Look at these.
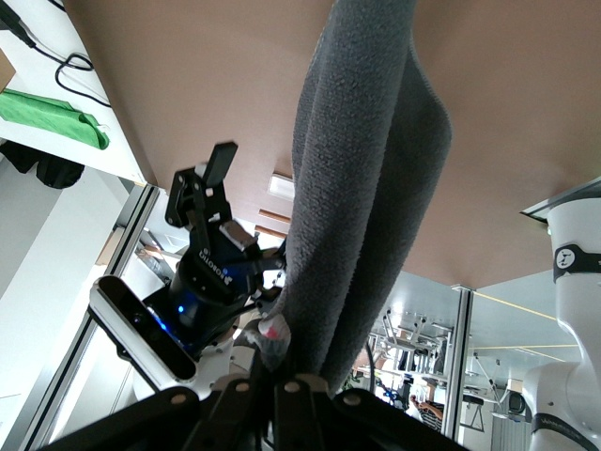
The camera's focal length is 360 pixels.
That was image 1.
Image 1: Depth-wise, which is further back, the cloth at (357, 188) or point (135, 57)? Point (135, 57)
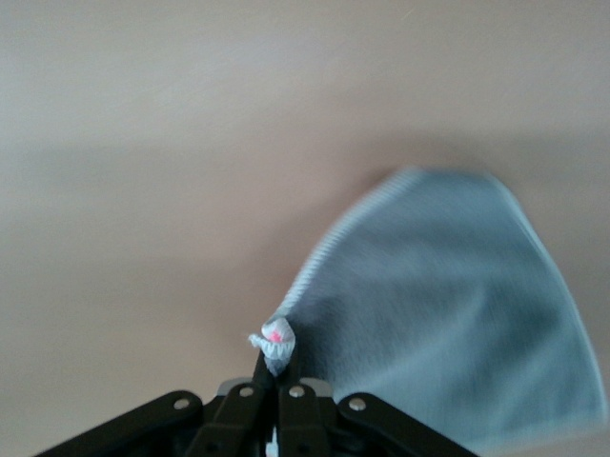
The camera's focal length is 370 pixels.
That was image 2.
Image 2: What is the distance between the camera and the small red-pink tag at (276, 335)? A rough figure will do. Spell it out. Fifteen centimetres
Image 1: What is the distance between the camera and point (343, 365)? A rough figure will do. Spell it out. Sixteen centimetres
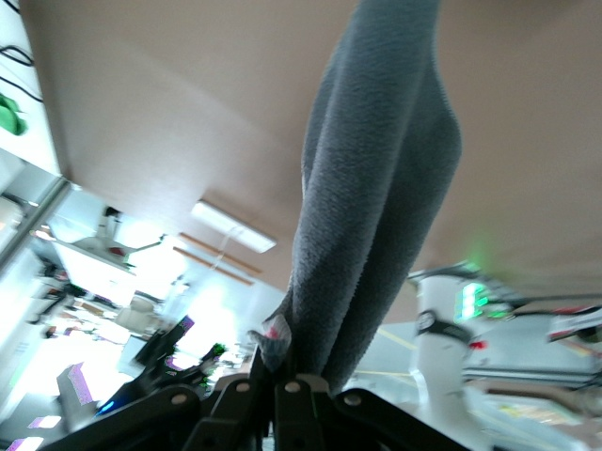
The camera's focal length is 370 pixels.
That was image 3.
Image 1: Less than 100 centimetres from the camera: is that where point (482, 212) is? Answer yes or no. Yes
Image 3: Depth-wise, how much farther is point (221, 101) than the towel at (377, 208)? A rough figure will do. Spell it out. Forty-six centimetres
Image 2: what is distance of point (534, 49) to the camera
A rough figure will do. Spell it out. Twenty centimetres
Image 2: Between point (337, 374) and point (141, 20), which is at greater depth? Point (141, 20)
